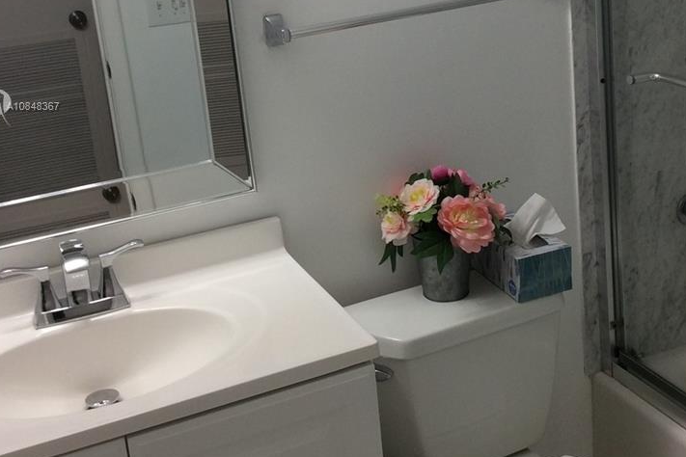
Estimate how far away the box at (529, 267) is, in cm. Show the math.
Edge pixels: (474, 267), (572, 260)
Physical size ≈ 20.2 cm
Size in the image = √((572 - 474)² + (267 - 260)²) = 98 px
Focal length ≈ 1070 px
Depth = focal length × physical size / size in the image = 1070 × 20.2 / 98 = 220.6 cm
